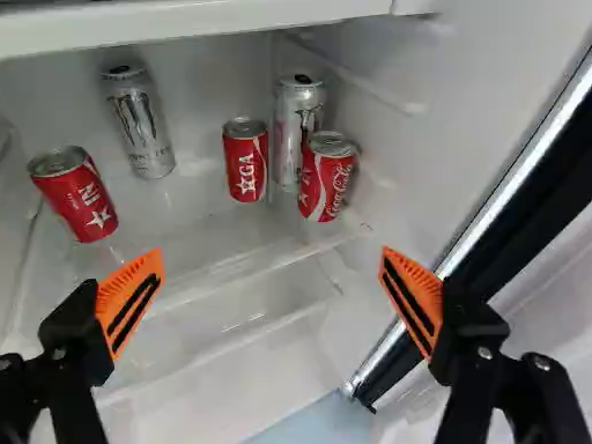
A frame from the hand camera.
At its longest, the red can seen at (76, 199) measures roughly 11cm.
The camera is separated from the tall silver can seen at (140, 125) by 36cm.
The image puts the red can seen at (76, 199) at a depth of 29cm.
